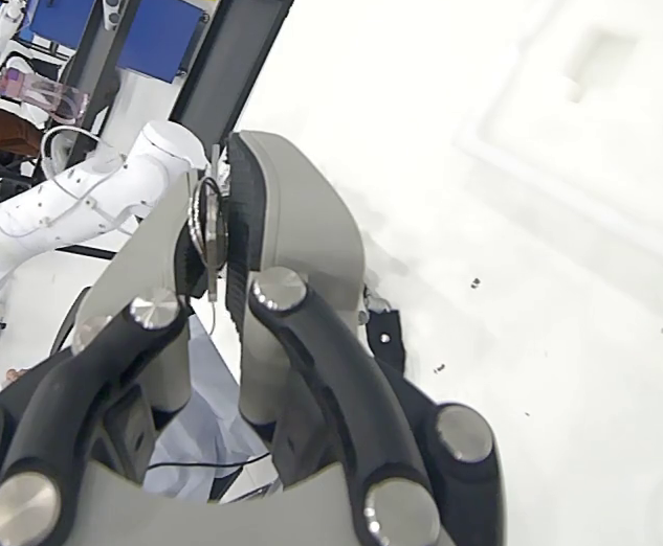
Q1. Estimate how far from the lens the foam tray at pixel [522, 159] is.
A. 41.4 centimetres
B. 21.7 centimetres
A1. A

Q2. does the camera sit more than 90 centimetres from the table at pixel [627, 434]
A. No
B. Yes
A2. A

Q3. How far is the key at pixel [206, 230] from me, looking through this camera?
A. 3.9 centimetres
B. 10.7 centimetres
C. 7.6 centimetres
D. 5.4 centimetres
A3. B

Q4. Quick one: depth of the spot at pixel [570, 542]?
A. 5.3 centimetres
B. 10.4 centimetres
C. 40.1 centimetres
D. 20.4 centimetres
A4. C

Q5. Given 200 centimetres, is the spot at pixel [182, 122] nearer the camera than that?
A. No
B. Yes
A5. B

